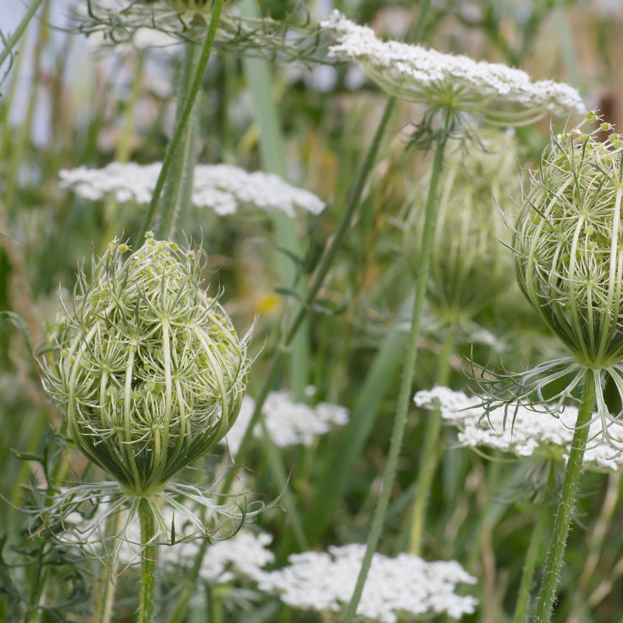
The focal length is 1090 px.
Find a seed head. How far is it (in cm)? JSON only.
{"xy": [147, 365], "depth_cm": 23.1}
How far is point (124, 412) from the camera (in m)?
0.23
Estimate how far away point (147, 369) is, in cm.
23.1
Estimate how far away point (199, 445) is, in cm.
23.7
